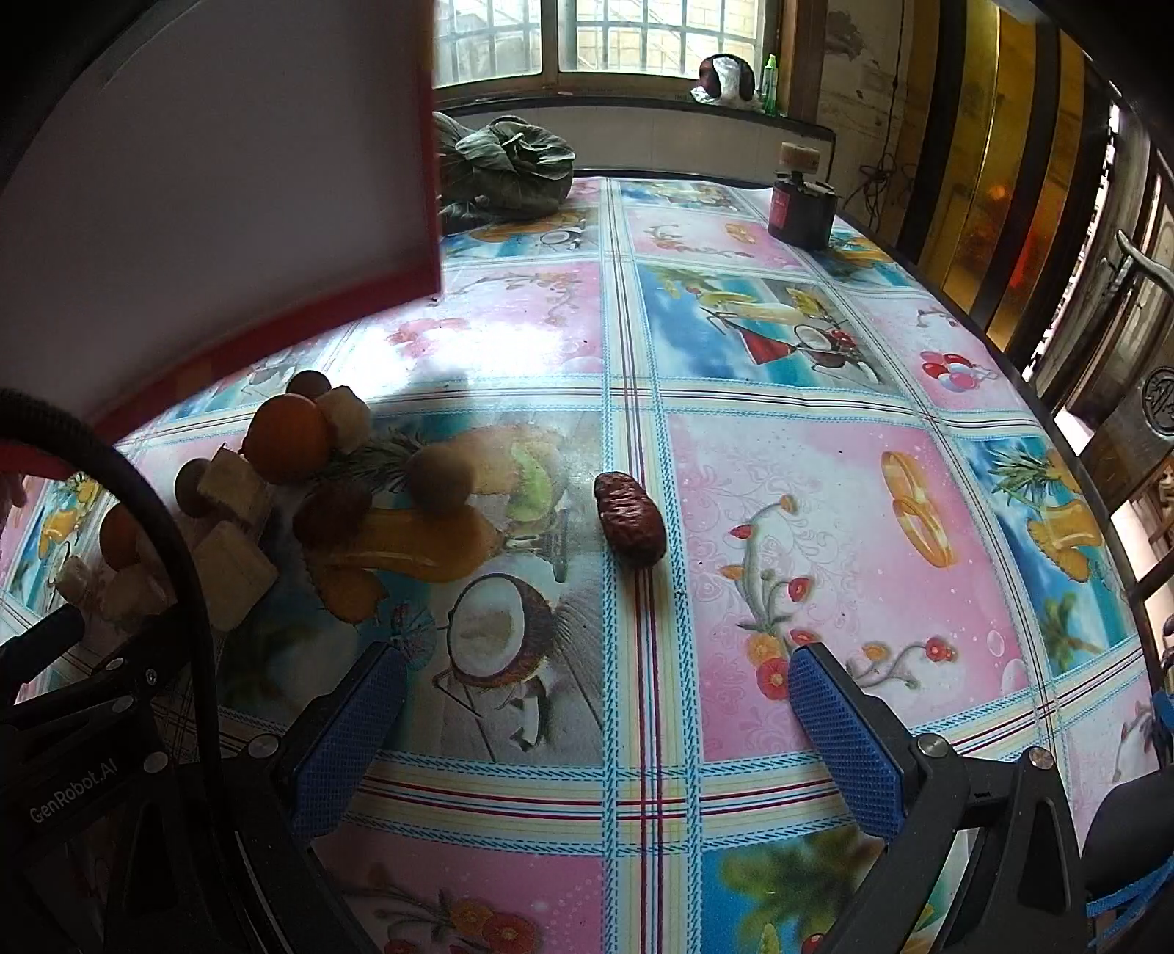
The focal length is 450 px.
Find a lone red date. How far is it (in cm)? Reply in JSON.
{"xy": [630, 517], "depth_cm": 12.2}
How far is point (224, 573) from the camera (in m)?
0.108
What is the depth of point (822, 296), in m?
0.241
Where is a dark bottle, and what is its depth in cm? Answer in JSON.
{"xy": [799, 201], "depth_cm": 27.2}
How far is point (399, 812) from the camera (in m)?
0.088
